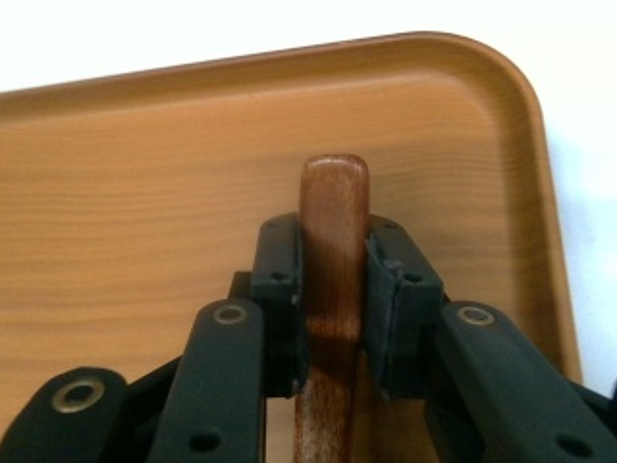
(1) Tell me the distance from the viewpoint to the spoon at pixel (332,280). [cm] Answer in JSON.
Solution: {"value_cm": 8.8}
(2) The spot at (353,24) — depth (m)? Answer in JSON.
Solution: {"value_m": 0.160}
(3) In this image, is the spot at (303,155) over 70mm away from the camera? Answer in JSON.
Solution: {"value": true}
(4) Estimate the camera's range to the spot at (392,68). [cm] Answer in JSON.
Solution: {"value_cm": 14.2}
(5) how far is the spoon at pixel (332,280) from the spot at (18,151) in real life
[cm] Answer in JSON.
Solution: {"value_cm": 16.4}
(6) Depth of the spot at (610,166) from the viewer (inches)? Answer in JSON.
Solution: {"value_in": 4.7}
